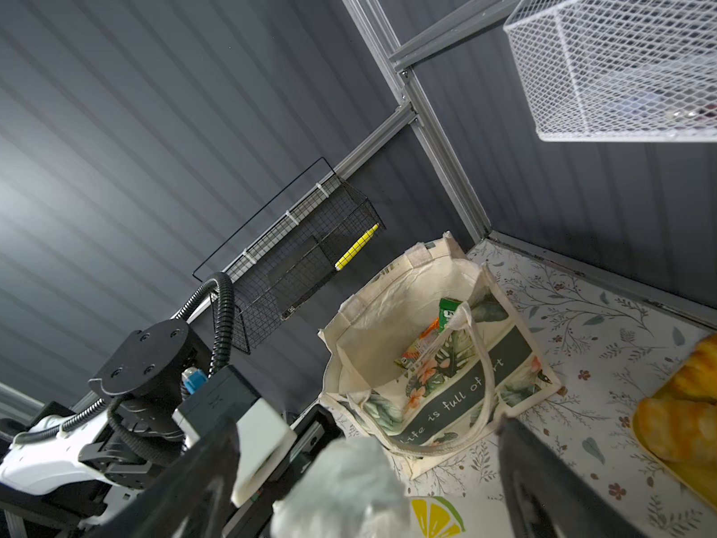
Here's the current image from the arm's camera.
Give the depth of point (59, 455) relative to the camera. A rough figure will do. Around 0.31 meters.
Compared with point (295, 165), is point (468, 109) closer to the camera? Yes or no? Yes.
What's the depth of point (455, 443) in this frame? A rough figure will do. Around 0.47 meters.
